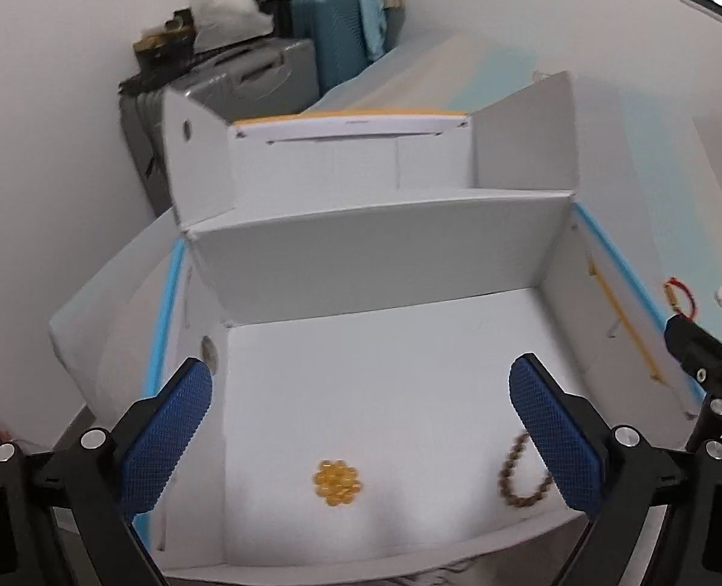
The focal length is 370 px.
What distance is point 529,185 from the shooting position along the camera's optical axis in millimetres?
362

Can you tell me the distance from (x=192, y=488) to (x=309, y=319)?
0.641 ft

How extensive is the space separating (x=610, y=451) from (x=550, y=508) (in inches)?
9.10

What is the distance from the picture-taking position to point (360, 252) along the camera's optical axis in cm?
30.1

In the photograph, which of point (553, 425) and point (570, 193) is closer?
point (553, 425)

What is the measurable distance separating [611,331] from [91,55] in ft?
3.177

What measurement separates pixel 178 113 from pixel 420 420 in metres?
0.329

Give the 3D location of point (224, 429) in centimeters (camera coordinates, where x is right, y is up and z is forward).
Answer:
(-11.4, -11.6, 28.3)

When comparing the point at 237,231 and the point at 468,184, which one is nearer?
the point at 237,231

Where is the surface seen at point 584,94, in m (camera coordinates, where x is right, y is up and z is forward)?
(0.647, 0.553, 0.808)

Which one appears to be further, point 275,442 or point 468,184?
point 468,184

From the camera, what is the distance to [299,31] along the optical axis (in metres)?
0.786

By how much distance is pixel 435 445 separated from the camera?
273mm

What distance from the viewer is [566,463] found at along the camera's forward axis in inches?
2.89

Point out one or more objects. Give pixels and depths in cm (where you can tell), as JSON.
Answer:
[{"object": "coiled yellow bead bracelet", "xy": [338, 482]}, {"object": "open white box", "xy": [380, 251], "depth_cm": 30.3}]

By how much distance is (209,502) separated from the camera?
0.218 m

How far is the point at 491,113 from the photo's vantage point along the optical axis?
16.60 inches

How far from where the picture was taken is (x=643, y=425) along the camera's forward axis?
216 millimetres
